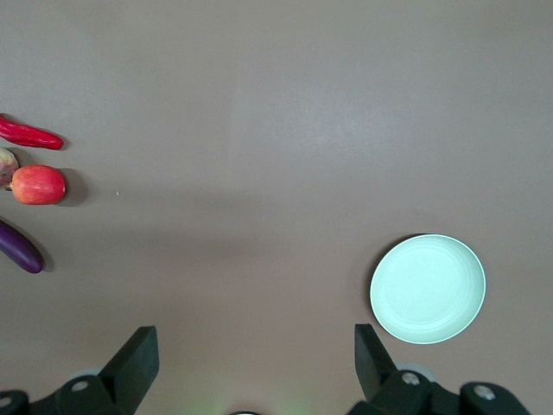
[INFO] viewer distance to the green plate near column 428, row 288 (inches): 26
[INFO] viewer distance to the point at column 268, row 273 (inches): 26
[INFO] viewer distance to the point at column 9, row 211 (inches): 25
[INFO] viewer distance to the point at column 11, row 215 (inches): 25
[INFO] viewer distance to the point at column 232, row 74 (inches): 24
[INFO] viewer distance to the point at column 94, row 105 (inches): 24
